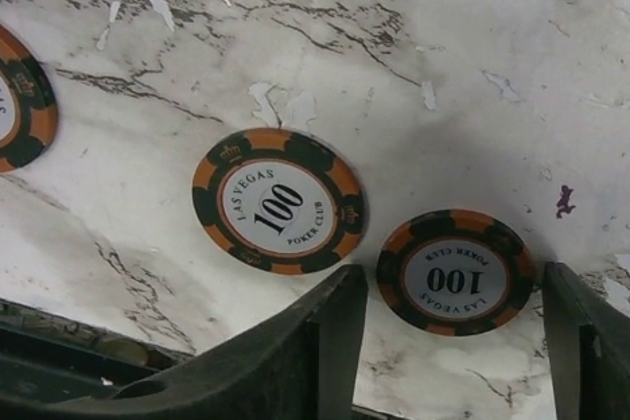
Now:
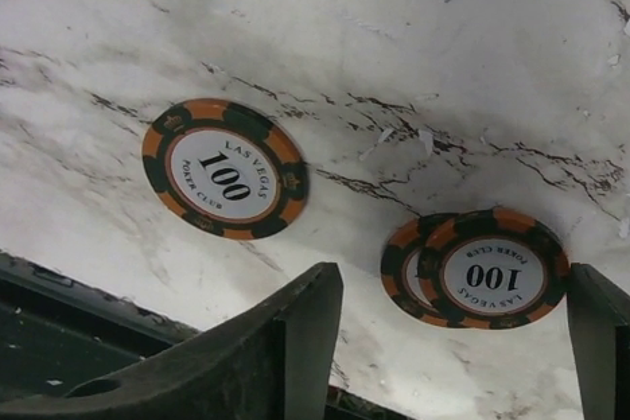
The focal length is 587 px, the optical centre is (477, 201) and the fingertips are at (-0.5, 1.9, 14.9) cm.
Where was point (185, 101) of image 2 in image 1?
out of view
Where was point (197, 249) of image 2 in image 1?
out of view
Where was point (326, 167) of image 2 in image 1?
[65, 65]
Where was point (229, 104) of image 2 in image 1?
out of view
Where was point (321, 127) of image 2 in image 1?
[38, 10]
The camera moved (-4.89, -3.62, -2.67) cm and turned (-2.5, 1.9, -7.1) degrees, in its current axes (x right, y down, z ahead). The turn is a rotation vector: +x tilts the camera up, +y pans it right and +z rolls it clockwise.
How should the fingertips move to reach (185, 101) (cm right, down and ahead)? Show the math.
In image 1: out of view, so can't triangulate
Depth by eye: about 13.5 cm
Right of the camera = (x - centre x) * depth / focal length = (185 - 477) * 13.5 / 587 = -6.7 cm
Down from the camera = (y - centre y) * depth / focal length = (101 - 201) * 13.5 / 587 = -2.3 cm
From the fingertips = (right, down, depth) - fingertips = (-6.7, -2.3, 13.5) - (-0.5, 1.9, 14.9) = (-6.2, -4.2, -1.4) cm
Between the fingers? no
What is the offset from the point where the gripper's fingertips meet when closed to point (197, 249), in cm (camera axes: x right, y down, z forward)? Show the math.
In image 1: out of view, so can't triangulate
Depth by eye: about 16.2 cm
Right of the camera = (x - centre x) * depth / focal length = (197 - 477) * 16.2 / 587 = -7.7 cm
Down from the camera = (y - centre y) * depth / focal length = (249 - 201) * 16.2 / 587 = 1.3 cm
From the fingertips = (right, down, depth) - fingertips = (-7.7, 1.3, 16.2) - (-0.5, 1.9, 14.9) = (-7.2, -0.6, 1.3) cm
Between the fingers? no
